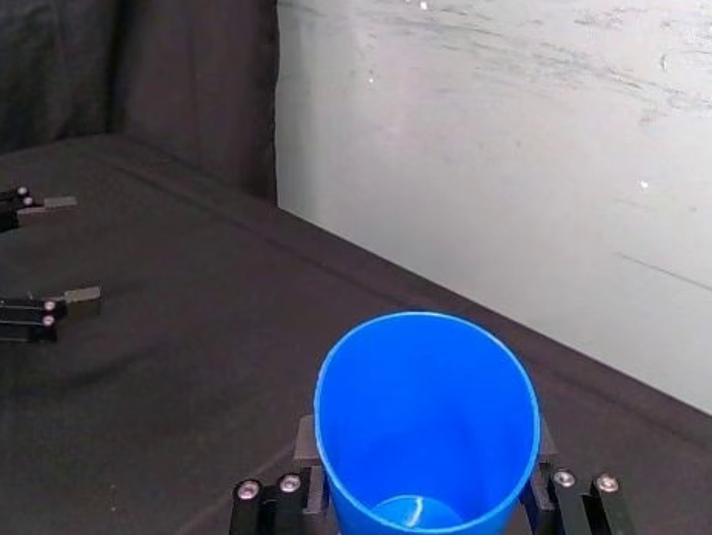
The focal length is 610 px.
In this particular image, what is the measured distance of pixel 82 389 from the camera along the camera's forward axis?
1.343 ft

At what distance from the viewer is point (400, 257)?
3.047 ft

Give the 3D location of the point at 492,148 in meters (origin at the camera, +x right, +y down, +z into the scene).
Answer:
(0.170, -0.149, 0.743)

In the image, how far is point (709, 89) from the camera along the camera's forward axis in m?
0.552

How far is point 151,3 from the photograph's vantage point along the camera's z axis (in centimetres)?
74.1

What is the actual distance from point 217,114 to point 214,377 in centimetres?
45.3

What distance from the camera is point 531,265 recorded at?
76.5 cm

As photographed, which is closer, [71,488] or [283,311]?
[71,488]

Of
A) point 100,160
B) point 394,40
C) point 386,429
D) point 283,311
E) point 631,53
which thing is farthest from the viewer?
point 394,40

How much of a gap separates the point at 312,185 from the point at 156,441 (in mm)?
686

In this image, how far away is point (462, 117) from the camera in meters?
0.759

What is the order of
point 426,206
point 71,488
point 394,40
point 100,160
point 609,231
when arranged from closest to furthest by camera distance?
point 71,488
point 609,231
point 100,160
point 394,40
point 426,206

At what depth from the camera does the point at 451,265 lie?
85.9 centimetres

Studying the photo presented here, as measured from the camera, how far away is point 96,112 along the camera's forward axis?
0.799 metres

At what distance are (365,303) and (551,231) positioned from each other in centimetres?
32.9

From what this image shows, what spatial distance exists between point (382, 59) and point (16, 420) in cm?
62.4

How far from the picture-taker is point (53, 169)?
710 mm

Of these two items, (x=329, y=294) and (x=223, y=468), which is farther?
(x=329, y=294)

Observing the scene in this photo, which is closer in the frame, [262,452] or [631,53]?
[262,452]

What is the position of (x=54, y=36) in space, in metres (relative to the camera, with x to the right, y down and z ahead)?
(-0.350, -0.270, 0.707)

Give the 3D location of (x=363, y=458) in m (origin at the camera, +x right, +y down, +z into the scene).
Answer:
(0.003, 0.061, 0.194)

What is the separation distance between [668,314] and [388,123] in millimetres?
438

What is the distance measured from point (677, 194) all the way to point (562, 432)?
348mm
